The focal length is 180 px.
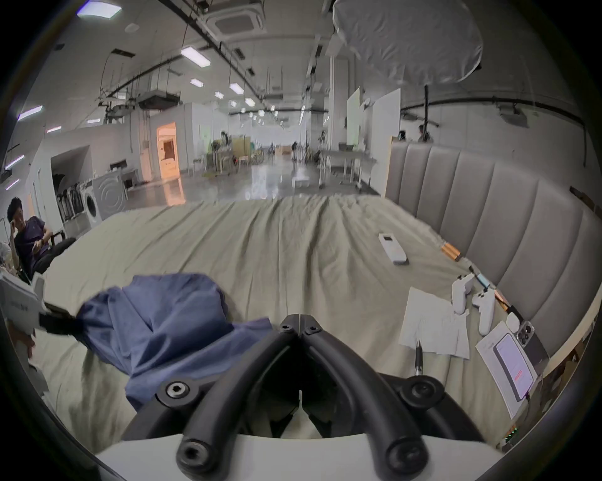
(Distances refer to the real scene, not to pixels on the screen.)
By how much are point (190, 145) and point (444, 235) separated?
24.977ft

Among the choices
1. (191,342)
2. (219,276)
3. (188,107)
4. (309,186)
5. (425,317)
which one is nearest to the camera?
(191,342)

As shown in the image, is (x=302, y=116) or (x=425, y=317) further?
(x=302, y=116)

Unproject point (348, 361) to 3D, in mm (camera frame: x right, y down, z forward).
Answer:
(19, 50, 61)

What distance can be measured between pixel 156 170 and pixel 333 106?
7074 mm

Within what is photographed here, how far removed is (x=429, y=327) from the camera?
25.2 centimetres

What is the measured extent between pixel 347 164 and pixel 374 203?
4.19m

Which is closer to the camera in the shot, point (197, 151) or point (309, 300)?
point (309, 300)

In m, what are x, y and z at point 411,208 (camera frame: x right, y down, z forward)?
(0.515, -0.151, 0.720)

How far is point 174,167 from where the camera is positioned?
5.62 m

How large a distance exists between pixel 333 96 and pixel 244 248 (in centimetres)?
605.2

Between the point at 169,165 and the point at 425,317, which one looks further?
the point at 169,165

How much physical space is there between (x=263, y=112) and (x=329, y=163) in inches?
151.03

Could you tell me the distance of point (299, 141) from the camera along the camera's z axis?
21.227ft

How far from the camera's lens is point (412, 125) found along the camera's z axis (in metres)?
6.19

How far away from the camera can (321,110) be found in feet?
18.93

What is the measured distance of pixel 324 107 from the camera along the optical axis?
5817mm

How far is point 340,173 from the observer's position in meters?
4.80

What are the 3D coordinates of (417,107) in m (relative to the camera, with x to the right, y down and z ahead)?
(5.636, -6.489, 5.802)

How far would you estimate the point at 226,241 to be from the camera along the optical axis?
0.52 m

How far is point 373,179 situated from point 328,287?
125.37 inches

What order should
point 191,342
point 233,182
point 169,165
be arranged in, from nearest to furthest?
point 191,342 → point 233,182 → point 169,165

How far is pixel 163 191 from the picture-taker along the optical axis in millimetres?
3869
